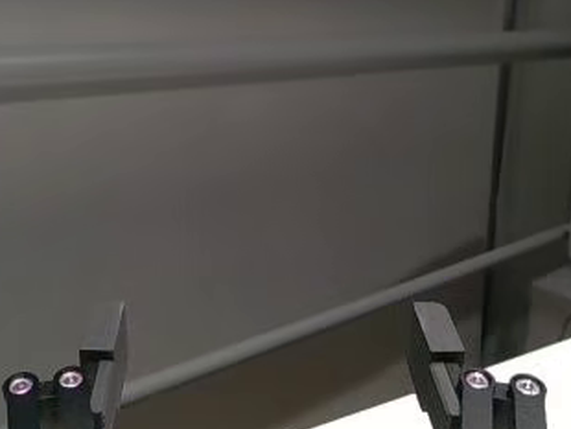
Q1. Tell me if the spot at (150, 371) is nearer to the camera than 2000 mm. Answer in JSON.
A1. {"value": true}

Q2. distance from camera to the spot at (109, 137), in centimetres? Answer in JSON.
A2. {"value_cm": 89.3}

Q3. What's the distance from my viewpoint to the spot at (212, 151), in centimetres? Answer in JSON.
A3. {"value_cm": 101.5}

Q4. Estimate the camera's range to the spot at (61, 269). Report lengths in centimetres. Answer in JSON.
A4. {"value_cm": 89.7}

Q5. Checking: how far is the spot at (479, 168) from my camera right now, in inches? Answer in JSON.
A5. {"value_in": 59.7}

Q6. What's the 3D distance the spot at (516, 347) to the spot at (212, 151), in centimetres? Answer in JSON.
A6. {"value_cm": 95.5}

